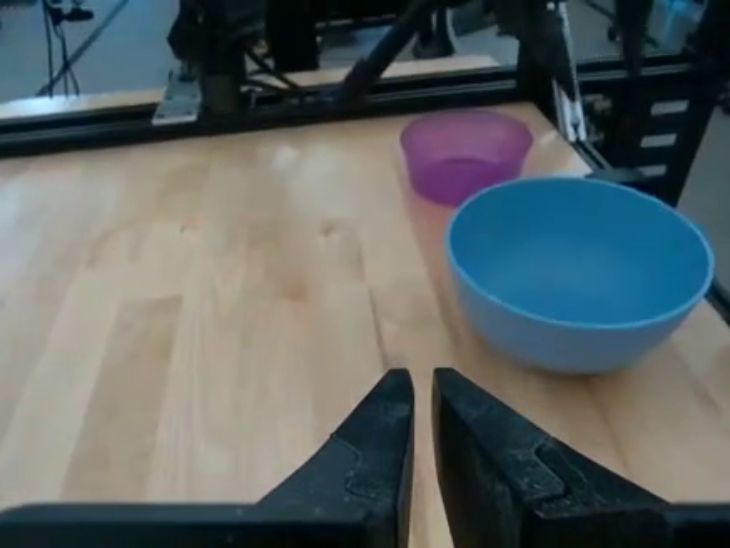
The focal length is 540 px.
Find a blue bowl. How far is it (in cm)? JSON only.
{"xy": [582, 264], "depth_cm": 37.4}
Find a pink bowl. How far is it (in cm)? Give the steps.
Pixel: (466, 147)
Edges: (407, 169), (532, 137)
Apparent size = √((532 - 407)² + (169 - 137)²) = 129 px
Actual size ≈ 11.7 cm
Depth = focal length × actual size / apparent size = 540 × 11.7 / 129 = 49.0 cm
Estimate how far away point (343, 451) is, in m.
0.070
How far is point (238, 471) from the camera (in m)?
0.295
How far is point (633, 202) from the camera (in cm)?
34.6
